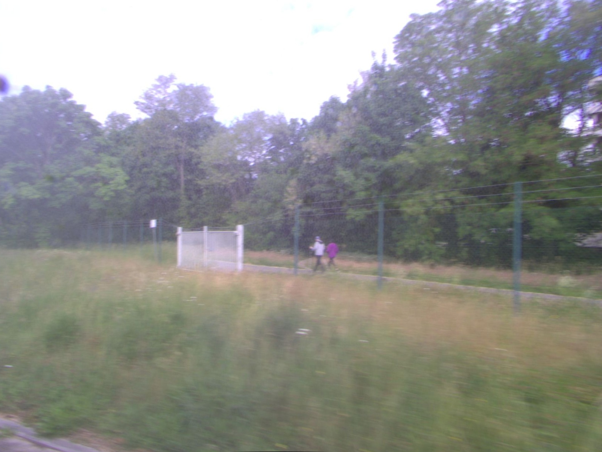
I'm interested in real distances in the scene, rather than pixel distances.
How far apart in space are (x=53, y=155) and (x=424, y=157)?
30.7m

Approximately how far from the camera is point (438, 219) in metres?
22.9

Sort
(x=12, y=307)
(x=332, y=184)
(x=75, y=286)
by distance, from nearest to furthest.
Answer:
(x=12, y=307), (x=75, y=286), (x=332, y=184)

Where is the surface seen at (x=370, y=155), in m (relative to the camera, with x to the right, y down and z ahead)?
(3.84, -3.80, 21.09)

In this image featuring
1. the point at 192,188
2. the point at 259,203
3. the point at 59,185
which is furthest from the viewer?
the point at 192,188

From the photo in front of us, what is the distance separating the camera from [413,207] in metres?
17.7

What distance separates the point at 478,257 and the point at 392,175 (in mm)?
6527

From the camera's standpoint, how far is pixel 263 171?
34.2 metres

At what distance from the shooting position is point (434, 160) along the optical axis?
16.4m

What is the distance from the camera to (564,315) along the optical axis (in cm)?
722

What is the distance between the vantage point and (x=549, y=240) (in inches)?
578

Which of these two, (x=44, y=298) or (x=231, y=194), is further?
(x=231, y=194)

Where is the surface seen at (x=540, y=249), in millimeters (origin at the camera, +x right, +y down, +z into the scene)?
(11352, 1088, 18273)

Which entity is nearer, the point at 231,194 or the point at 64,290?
the point at 64,290

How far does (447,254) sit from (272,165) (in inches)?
625

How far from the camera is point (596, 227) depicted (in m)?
17.7

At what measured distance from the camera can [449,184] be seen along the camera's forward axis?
19.4 metres

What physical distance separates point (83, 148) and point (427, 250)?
27870 mm

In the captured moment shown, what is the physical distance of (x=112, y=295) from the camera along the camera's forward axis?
5659 mm

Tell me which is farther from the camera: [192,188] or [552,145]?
[192,188]

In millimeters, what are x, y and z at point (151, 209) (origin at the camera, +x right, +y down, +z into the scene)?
(-23427, -2467, 56639)

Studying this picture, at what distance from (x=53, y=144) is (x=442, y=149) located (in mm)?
29486

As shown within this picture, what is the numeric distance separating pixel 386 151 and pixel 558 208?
8.21 metres
